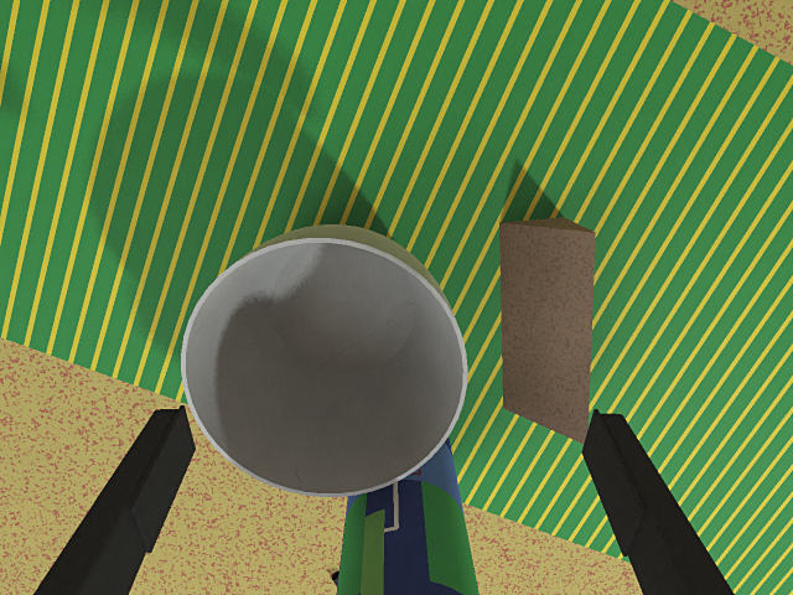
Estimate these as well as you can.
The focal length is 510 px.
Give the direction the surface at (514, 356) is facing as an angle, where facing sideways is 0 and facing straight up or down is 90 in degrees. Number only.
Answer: 39
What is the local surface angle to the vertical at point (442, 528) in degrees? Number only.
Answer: 0
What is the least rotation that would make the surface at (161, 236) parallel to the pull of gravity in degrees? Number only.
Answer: 90
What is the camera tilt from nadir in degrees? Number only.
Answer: 18
